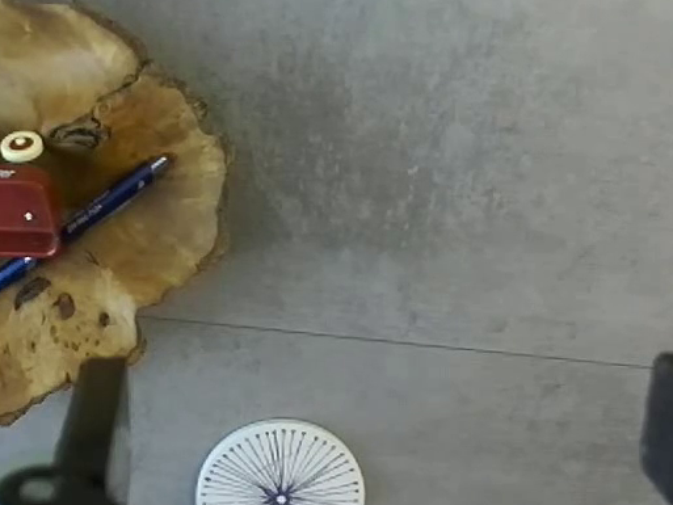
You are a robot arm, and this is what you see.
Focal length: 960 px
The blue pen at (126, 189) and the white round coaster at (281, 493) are 23.1 cm apart.
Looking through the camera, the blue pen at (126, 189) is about 48.8 cm away.
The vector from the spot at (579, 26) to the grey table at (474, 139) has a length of 7.8 cm.
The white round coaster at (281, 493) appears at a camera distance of 60.5 cm.
